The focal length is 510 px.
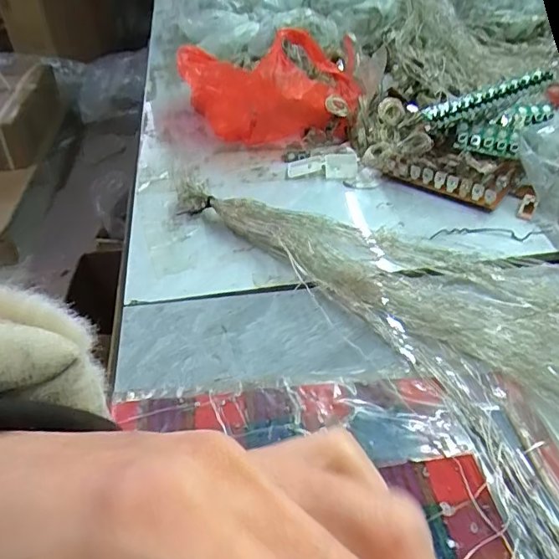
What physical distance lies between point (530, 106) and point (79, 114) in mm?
2434

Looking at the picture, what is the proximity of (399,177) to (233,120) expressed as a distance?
14.6cm

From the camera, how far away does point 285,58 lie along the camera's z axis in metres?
0.398

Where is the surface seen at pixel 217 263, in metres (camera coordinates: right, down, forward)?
(-0.040, -0.011, 0.328)

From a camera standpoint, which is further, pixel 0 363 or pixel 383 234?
pixel 383 234

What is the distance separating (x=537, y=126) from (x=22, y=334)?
349 millimetres

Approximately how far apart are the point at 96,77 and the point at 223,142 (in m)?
1.820

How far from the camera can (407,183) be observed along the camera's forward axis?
38.2 centimetres

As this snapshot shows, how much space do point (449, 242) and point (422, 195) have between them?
0.198 feet

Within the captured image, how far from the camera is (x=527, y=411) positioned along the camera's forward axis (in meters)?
0.240

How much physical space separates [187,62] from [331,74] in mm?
144

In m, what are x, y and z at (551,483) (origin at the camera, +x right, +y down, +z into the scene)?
(0.113, 0.085, 0.211)

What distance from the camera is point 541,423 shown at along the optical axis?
236mm

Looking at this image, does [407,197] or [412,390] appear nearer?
[412,390]

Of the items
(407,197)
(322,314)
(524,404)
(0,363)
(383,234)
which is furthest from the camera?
(407,197)

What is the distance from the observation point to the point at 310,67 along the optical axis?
1.374ft

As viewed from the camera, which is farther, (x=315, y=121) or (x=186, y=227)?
(x=315, y=121)

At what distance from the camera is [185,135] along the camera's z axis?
18.12 inches

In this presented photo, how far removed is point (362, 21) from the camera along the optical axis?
510 mm

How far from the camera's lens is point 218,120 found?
434 mm

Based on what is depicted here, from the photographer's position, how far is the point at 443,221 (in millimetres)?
345

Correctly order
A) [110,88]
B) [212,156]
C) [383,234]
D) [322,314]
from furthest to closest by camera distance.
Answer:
[110,88]
[212,156]
[383,234]
[322,314]

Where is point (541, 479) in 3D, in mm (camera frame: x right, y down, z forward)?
(109, 83, 212)
